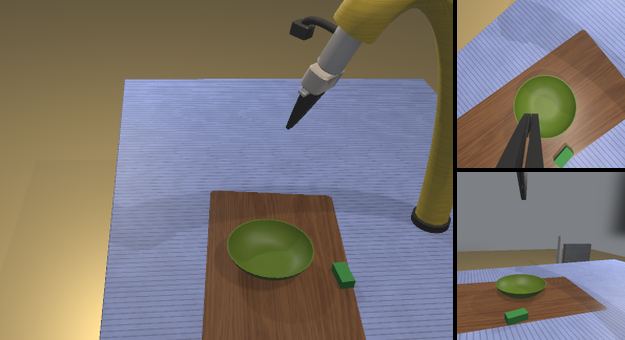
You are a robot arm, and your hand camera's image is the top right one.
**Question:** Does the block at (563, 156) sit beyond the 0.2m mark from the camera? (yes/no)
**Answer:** Yes.

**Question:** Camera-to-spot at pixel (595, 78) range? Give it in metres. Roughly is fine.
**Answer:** 0.49m, roughly.

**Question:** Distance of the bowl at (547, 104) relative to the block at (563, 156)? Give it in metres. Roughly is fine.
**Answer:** It comes to 0.16m.

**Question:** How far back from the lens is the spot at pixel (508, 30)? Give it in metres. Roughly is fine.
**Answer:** Depth: 0.54m.

